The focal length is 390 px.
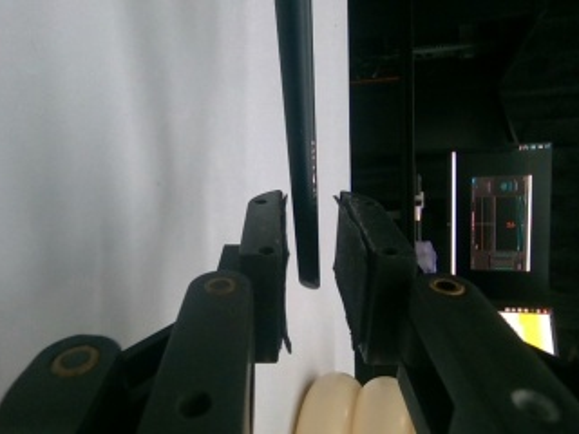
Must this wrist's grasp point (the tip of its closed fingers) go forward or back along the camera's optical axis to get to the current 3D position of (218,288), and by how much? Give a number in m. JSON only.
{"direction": "back", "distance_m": 0.045}

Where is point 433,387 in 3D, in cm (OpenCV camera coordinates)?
(2.3, 2.8, 6.4)

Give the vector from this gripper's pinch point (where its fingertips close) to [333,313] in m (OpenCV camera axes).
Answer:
(0.032, 0.078, 0.232)

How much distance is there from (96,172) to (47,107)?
0.018 meters

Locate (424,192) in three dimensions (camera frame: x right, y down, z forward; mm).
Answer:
(560, -102, 1651)

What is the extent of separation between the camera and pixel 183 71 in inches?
5.11

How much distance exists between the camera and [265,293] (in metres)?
0.077

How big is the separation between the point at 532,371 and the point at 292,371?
196mm

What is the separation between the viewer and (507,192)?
1.540 m

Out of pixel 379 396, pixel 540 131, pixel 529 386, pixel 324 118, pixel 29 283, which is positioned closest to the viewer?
pixel 529 386

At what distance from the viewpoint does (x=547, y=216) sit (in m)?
1.514

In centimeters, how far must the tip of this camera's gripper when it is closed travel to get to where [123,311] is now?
5.4

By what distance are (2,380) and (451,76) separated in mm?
2093

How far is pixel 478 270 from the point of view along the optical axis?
5.200ft

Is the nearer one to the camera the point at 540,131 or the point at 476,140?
the point at 476,140

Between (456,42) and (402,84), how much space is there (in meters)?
0.958

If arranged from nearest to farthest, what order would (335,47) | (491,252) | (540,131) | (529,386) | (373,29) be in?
1. (529,386)
2. (335,47)
3. (373,29)
4. (491,252)
5. (540,131)

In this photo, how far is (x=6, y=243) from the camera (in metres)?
0.072

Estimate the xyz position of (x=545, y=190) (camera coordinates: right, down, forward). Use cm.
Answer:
(97.1, -10.0, 150.8)

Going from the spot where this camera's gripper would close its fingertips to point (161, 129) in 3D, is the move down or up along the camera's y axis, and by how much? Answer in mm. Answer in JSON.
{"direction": "up", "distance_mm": 33}

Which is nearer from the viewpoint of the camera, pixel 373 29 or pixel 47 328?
pixel 47 328

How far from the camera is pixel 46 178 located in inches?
3.17

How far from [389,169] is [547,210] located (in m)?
0.620

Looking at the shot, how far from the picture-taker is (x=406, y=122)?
114.8cm

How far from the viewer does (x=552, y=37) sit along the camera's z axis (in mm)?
1790

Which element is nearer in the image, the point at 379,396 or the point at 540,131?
the point at 379,396

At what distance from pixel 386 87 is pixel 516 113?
24.03 inches
